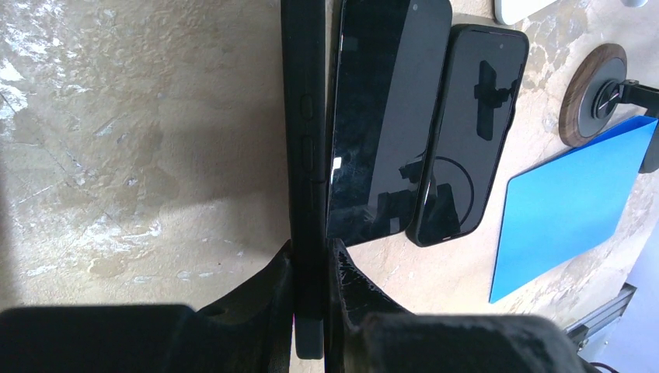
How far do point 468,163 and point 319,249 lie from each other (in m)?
0.164

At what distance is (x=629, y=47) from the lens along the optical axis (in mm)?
312

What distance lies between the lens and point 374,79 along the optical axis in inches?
6.80

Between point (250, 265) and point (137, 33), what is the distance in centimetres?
12.4

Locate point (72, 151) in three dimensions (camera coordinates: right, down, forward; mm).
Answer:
(-101, -15, 128)

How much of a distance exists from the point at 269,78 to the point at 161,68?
45 mm

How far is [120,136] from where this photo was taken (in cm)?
13.4

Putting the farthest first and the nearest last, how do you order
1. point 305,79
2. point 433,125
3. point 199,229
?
1. point 433,125
2. point 199,229
3. point 305,79

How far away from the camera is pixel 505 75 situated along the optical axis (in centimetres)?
22.1

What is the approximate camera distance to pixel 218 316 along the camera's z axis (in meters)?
0.071

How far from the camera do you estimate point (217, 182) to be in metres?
0.161

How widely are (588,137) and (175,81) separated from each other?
0.363 metres

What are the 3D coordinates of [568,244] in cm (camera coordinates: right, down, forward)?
(28.2, 6.6, 39.9)

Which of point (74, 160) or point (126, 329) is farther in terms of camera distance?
point (74, 160)

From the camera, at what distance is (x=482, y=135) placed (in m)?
0.233

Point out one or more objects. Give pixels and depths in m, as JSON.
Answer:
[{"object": "table", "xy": [140, 155], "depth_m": 0.140}, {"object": "black phone", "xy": [305, 116], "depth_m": 0.094}]

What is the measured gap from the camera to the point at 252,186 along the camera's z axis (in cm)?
17.2

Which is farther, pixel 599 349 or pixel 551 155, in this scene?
pixel 599 349
